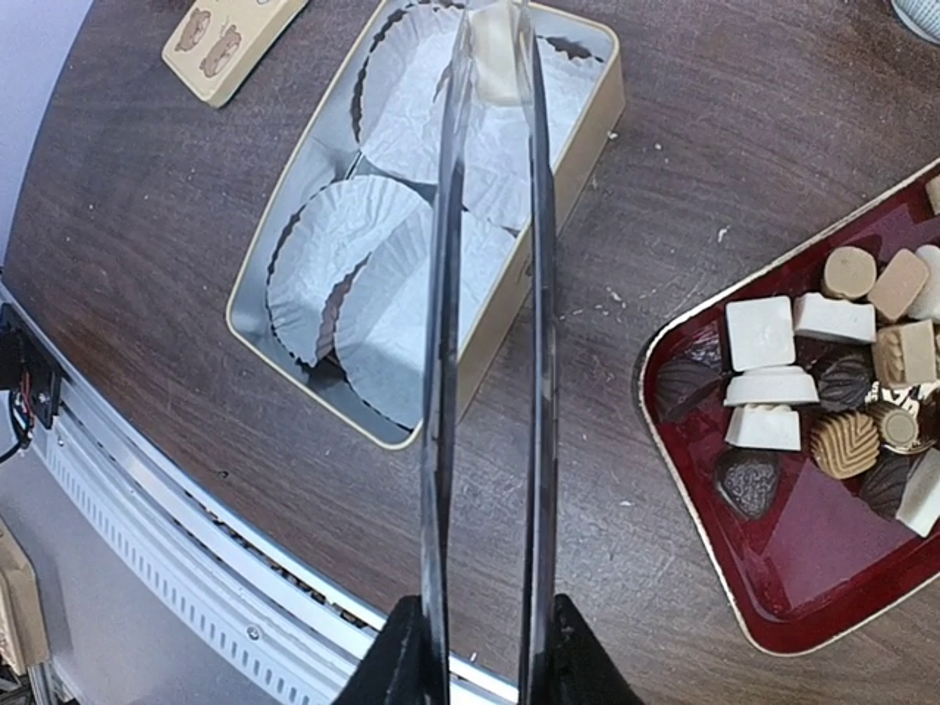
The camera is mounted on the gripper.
Which way should the box at (328, 146) slide to reach the nearer side edge of the photo, left or right? Answer: left
Ignoring the half of the frame that the part of the red tray at (808, 572) is missing from, which half remains to look at, left or right? Answer: right
